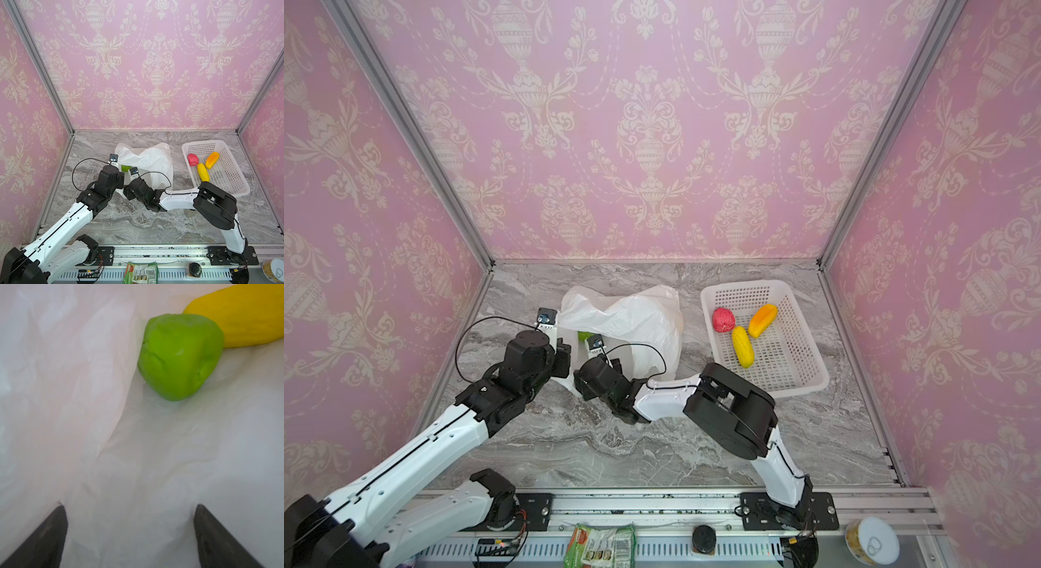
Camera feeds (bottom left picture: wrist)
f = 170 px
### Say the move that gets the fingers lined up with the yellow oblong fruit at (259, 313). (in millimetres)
120 mm to the right, 96 mm up

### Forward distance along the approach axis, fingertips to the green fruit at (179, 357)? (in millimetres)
Roughly 80 mm

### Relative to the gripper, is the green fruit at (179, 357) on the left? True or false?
False

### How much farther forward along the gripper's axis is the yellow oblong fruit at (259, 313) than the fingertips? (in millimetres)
Roughly 116 mm

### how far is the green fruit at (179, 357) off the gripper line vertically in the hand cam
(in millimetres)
65 mm up

